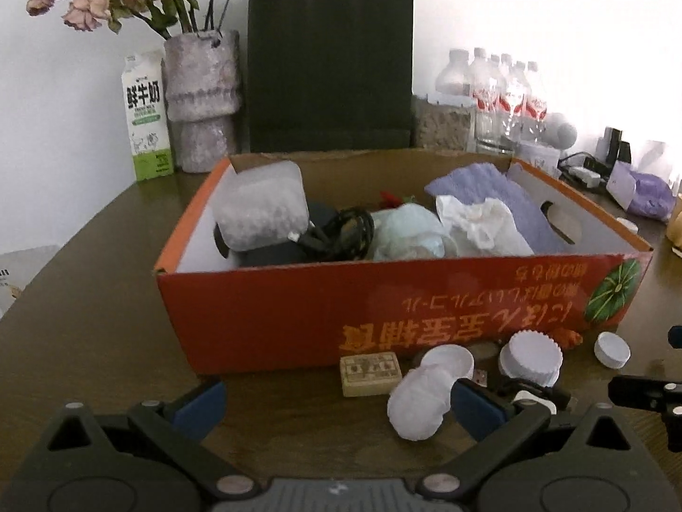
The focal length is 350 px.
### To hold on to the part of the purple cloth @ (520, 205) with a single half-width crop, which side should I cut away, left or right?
left

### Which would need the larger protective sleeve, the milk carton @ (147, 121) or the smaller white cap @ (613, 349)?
the milk carton

